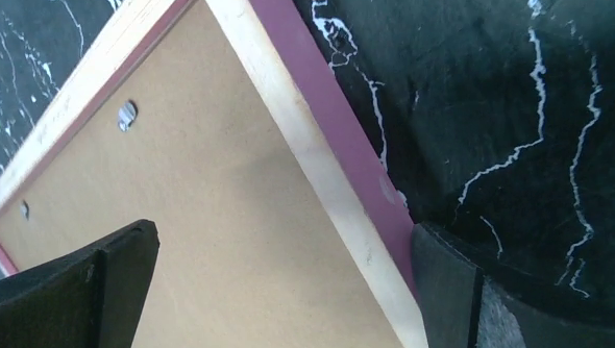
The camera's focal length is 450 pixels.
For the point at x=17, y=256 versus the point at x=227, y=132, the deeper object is the point at x=17, y=256.
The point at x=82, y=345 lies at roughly 3.9 in from the camera.
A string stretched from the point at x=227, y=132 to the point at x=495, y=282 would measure 4.8 in.
